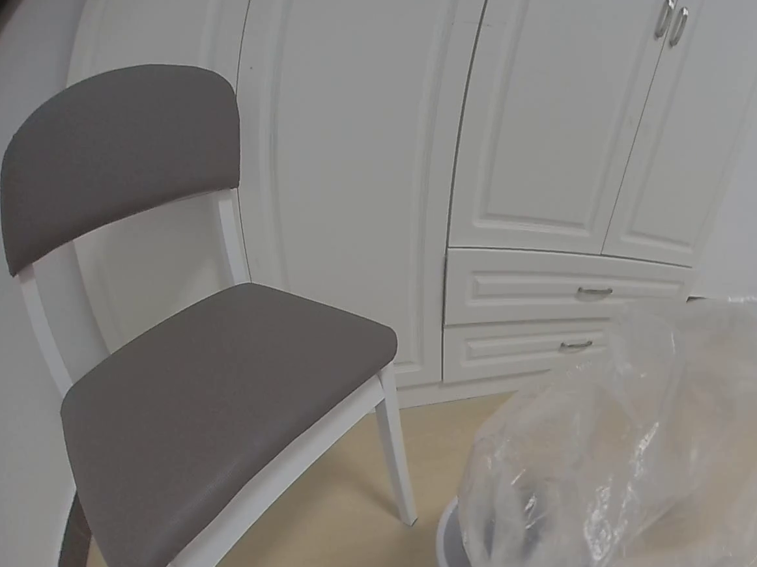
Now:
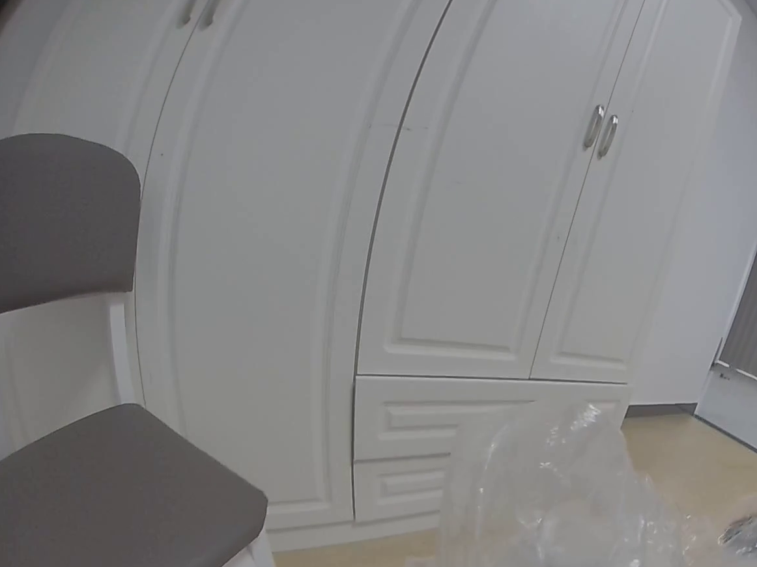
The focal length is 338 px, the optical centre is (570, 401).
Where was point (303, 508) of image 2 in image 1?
[398, 370]
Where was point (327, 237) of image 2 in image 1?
[420, 125]
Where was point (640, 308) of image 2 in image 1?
[708, 194]
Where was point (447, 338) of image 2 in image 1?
[529, 213]
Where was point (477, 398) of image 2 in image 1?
[554, 270]
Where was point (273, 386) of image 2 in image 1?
[374, 260]
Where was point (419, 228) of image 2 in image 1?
[503, 113]
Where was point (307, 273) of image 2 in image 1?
[403, 157]
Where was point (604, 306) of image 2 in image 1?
[673, 190]
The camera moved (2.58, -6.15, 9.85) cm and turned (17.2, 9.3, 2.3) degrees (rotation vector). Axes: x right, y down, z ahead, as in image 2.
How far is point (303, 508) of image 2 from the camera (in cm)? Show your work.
Match in image 1: (398, 370)
Lens distortion: too large to triangulate
Depth by eye ≈ 58.8 cm
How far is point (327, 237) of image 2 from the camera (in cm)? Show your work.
Match in image 1: (420, 125)
Lens distortion: too large to triangulate
Depth by eye ≈ 43.8 cm
